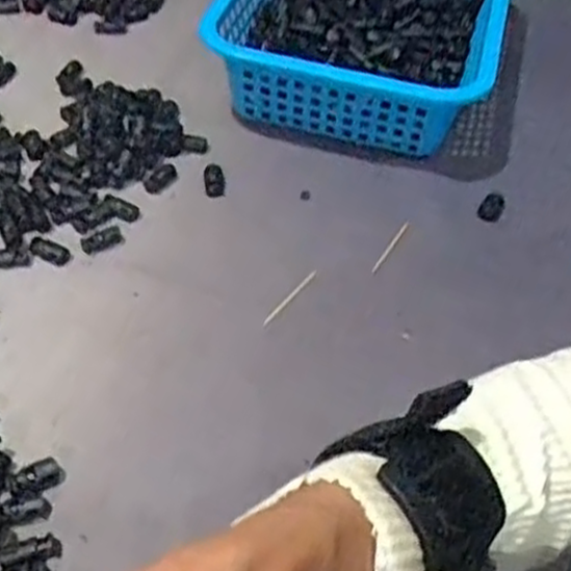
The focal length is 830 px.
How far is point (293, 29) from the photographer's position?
2.203 ft

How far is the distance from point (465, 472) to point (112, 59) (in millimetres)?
576

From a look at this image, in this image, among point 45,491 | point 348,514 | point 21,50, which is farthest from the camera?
point 21,50

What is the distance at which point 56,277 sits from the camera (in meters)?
0.54

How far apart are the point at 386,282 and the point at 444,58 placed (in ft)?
0.70

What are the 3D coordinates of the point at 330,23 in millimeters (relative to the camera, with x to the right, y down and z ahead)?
(36, -210, 672)

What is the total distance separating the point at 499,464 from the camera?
0.26m

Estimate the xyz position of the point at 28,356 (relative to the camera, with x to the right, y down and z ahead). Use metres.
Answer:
(-0.153, 0.042, 0.495)

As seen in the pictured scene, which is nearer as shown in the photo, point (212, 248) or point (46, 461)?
point (46, 461)

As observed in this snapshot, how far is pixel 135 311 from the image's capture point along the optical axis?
53.2cm

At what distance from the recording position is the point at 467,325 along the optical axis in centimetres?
56.0

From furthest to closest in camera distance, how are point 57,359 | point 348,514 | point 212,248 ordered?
1. point 212,248
2. point 57,359
3. point 348,514

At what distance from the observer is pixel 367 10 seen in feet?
2.26

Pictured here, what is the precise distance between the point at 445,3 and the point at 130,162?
0.32 m

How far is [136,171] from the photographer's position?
0.62 metres

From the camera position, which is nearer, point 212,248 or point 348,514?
point 348,514

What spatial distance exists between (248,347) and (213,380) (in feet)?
0.11

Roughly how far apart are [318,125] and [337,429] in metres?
0.27

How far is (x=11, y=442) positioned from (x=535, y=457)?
29.7cm

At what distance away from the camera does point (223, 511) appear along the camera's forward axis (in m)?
0.43

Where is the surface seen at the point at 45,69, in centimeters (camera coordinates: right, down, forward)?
(-20.0, -18.0, 69.6)

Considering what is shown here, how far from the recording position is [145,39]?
0.76 m

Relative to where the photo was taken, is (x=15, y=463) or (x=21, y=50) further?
(x=21, y=50)
